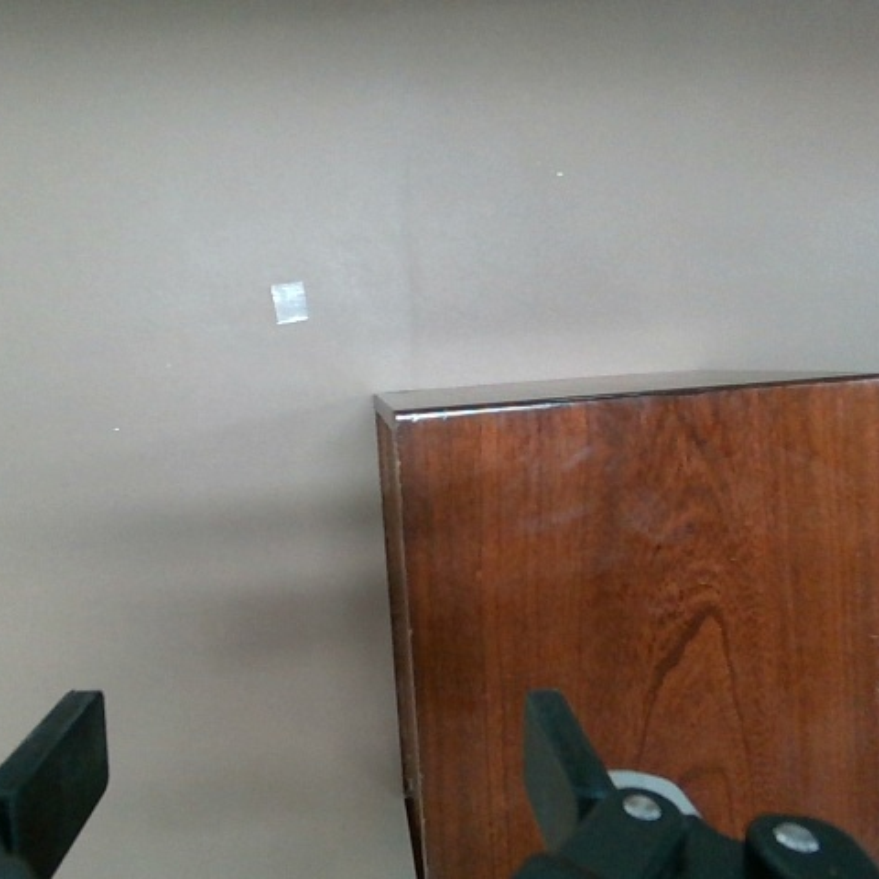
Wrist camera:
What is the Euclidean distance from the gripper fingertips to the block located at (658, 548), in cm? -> 26.0 centimeters
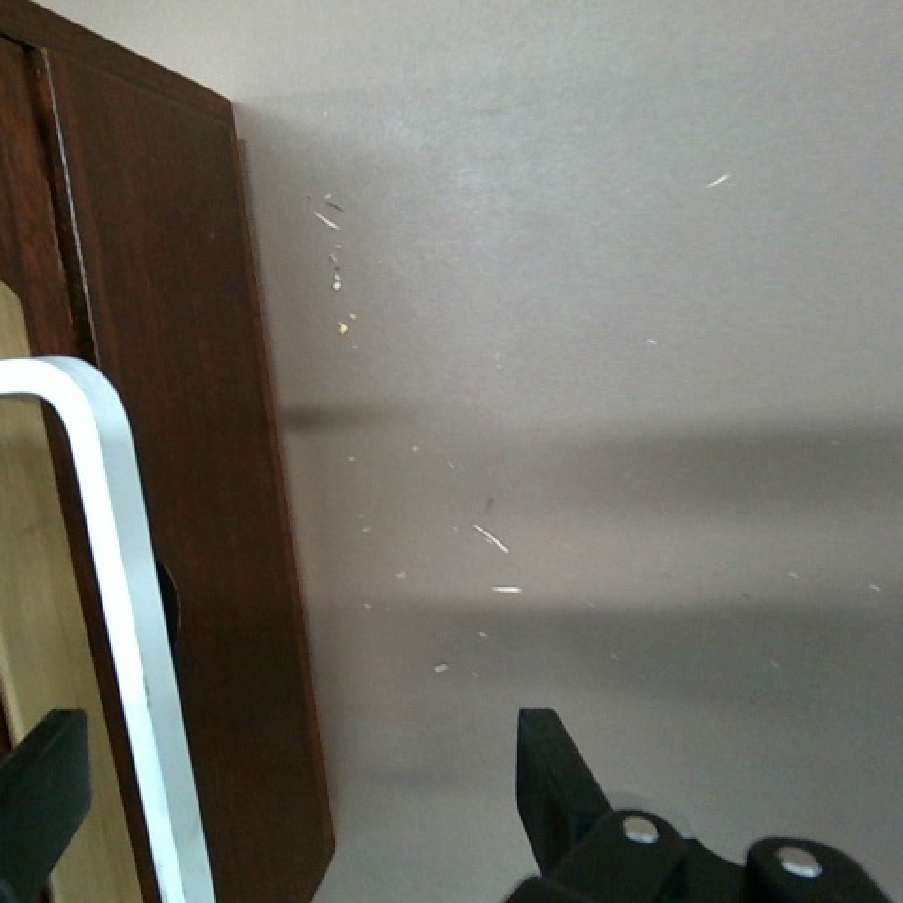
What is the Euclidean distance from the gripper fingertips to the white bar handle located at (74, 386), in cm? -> 9.2 centimeters
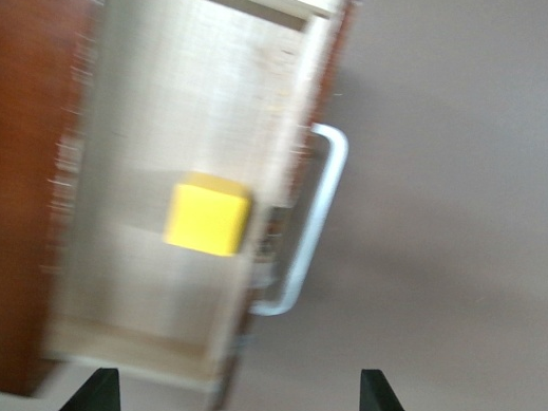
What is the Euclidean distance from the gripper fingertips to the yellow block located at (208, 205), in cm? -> 16.0 centimeters
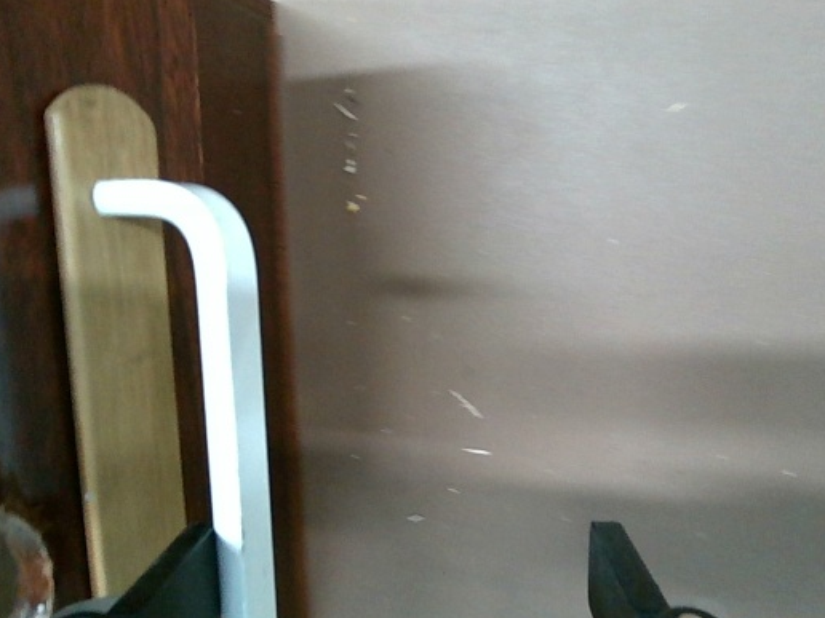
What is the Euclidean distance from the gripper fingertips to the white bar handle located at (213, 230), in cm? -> 9.5 centimeters
